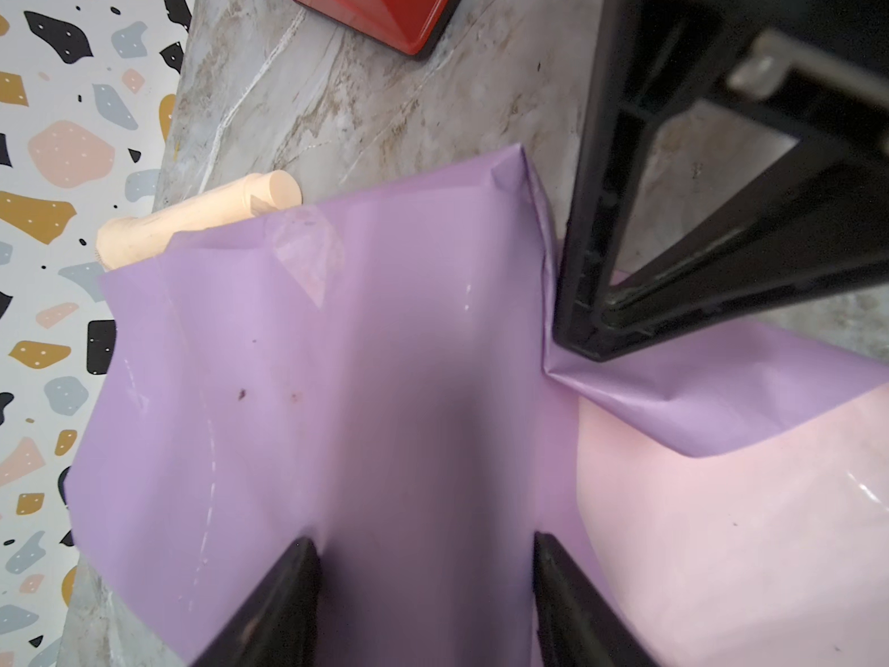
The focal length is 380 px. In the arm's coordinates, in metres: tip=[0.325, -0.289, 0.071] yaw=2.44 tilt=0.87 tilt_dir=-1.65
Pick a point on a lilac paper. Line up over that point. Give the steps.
Lilac paper: at (331, 398)
Going straight down, the gripper lands at: (424, 567)
Error right in the image ≈ -0.016 m
Error up in the image ≈ 0.038 m
Image right, in the arm's axes = (cos(yaw), sin(yaw)) = (cos(2.44), sin(2.44)) = (-0.764, 0.645)
Image up, in the arm's axes = (-sin(yaw), cos(yaw)) = (-0.645, -0.764)
Move = error right · image right + error up · image up = -0.016 · (-0.764, 0.645) + 0.038 · (-0.645, -0.764) = (-0.012, -0.039) m
New position = tip + move = (0.325, -0.289) + (-0.012, -0.039) = (0.313, -0.328) m
Length of the move = √((-0.012)² + (-0.039)²) = 0.041 m
Lined up before the move (within 0.02 m)? 0.041 ≥ 0.02, so no
